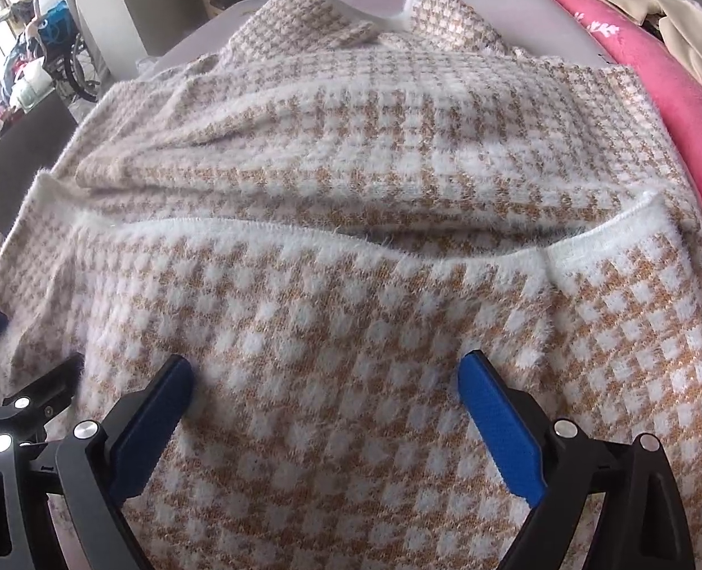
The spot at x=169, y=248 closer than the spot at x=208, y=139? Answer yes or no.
Yes
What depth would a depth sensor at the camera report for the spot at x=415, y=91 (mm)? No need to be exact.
150 mm
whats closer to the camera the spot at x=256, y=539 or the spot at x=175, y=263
The spot at x=256, y=539
